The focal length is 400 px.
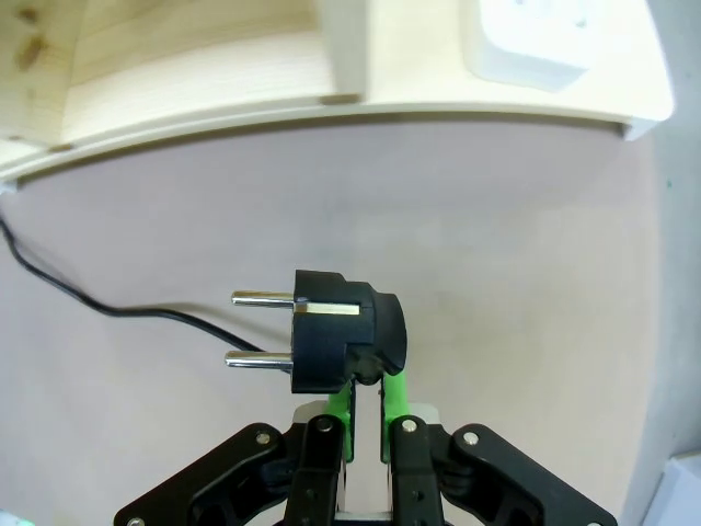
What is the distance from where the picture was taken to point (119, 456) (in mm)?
290

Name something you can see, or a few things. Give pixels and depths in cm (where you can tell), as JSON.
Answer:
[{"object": "cable", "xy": [68, 289]}, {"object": "white power strip", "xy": [537, 38], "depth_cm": 15.9}]

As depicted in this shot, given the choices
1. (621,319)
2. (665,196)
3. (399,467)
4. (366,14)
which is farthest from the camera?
(665,196)

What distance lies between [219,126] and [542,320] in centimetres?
25.4

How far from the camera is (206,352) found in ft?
0.909

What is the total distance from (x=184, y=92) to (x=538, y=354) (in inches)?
11.47

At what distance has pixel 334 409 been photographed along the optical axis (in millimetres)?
114

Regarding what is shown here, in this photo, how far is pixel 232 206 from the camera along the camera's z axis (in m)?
0.268

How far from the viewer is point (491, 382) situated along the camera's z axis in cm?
26.9

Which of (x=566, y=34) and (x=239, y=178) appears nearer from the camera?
(x=566, y=34)

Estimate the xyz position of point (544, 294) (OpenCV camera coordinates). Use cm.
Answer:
(14.0, 1.6, 26.3)

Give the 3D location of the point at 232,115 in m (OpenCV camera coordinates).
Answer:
(-0.067, -0.088, 0.205)

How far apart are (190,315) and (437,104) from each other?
22.1cm

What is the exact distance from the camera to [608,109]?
0.195 meters

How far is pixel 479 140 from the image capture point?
0.840 ft

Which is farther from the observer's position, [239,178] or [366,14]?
[239,178]

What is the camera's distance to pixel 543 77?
0.606 feet

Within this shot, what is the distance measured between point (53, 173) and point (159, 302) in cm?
16.2
